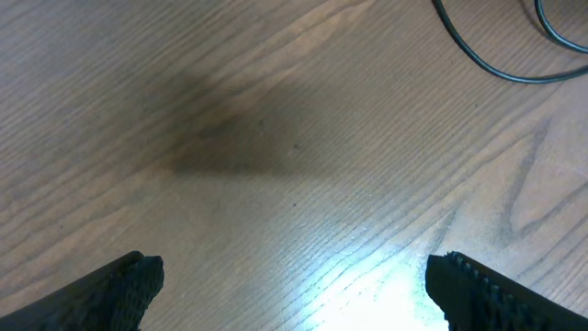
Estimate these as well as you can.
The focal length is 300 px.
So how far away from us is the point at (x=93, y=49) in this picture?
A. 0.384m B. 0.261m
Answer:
B
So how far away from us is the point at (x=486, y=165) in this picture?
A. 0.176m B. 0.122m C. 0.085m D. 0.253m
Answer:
D
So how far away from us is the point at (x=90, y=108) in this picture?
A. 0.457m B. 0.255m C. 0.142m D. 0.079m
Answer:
B
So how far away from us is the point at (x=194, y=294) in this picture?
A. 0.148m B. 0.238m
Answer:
B
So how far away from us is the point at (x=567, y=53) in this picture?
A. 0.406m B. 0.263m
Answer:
B
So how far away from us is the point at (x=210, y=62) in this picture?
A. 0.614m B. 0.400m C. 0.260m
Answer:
C
